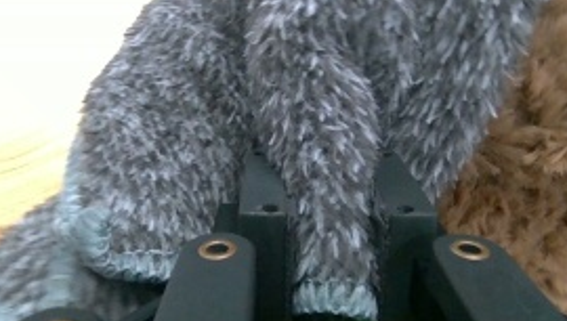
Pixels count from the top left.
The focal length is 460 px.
(1) Say the depth of the surface at (427, 47).
Solution: 10.3 centimeters
(2) The surface at (267, 97): less than 20 centimeters from camera? Reply YES or NO.
Solution: YES
(3) what depth is the surface at (502, 301) at
Solution: 6.2 centimeters
(4) I want the one farther from the camera, the surface at (148, 84) or the surface at (385, 267).
Solution: the surface at (148, 84)
(5) Estimate depth: the surface at (89, 313).
Solution: 6.4 centimeters
(6) What distance is the surface at (526, 150) from the camera at?
Solution: 13.2 centimeters
